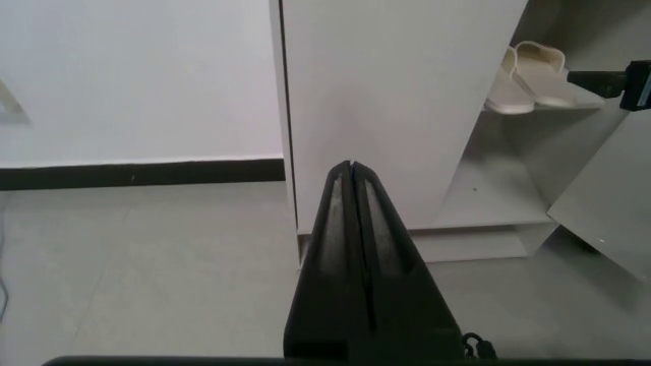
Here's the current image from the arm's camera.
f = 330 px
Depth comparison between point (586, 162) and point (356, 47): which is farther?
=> point (586, 162)
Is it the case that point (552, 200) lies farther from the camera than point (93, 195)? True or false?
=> false
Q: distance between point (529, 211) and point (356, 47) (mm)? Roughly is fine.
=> 491 millimeters
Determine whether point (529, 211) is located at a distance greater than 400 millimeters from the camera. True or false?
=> true
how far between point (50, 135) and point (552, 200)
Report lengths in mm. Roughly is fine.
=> 1019 millimeters
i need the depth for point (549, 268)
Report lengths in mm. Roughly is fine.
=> 711 millimeters
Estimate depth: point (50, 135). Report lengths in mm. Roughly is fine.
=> 685 millimeters
